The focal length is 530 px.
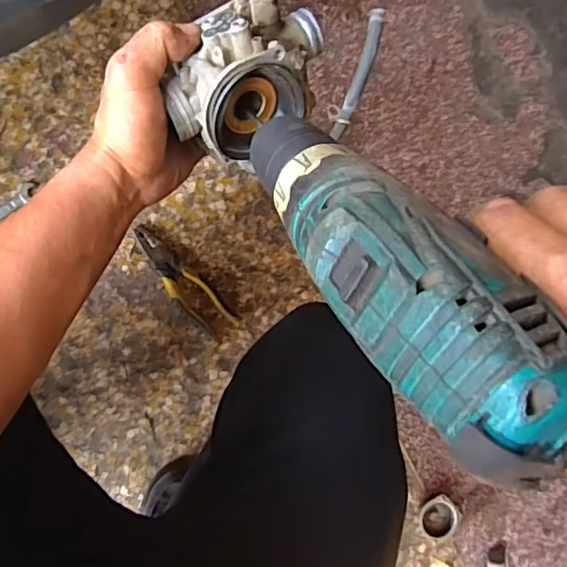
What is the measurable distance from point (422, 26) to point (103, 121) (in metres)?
0.706

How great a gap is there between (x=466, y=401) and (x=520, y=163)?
84.9cm

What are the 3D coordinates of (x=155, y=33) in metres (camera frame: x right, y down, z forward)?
(-0.075, -0.142, 0.284)

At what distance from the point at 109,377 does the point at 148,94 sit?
0.496 metres

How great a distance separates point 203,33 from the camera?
0.301 metres

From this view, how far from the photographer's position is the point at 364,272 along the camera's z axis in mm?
186

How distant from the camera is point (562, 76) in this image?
93.5 centimetres

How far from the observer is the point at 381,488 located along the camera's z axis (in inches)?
19.83

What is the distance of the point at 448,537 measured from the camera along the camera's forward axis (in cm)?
87.2

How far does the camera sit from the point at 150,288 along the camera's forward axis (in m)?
0.712

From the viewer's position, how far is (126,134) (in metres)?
0.296

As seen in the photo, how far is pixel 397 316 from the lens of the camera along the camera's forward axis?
175mm

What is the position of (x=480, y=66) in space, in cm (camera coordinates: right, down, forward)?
(29.7, -34.7, 88.6)

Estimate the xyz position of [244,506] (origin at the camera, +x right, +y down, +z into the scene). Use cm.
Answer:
(-3.7, 17.4, 43.5)

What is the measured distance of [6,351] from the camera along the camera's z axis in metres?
0.270
